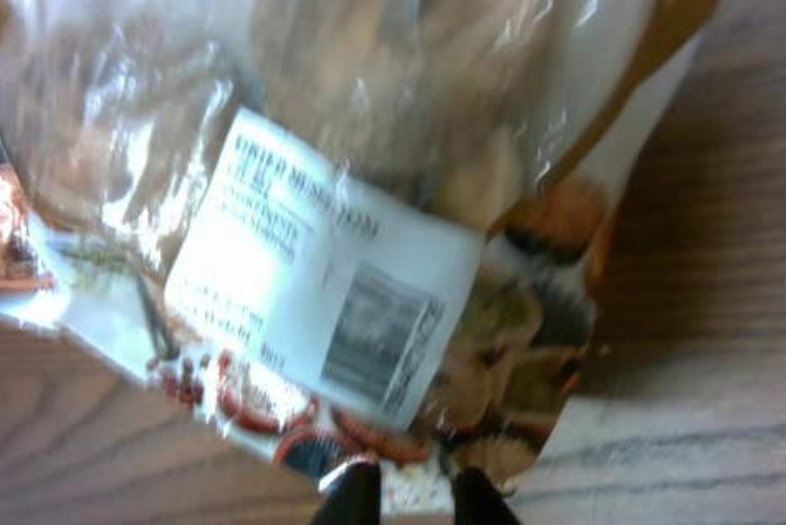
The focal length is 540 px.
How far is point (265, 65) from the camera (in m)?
0.08
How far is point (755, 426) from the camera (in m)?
0.10
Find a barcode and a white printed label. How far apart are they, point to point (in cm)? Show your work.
Barcode: pixel (391, 313), depth ≈ 8.2 cm
White printed label: pixel (321, 280), depth ≈ 8.1 cm
Gap in the image plane ≈ 1.2 cm
Depth gap = 8.2 - 8.1 = 0.1 cm
Total distance = sqrt(gap in the image plane^2 + depth gap^2) = sqrt(1.2^2 + 0.1^2) = 1.2 cm
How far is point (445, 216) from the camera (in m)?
0.08
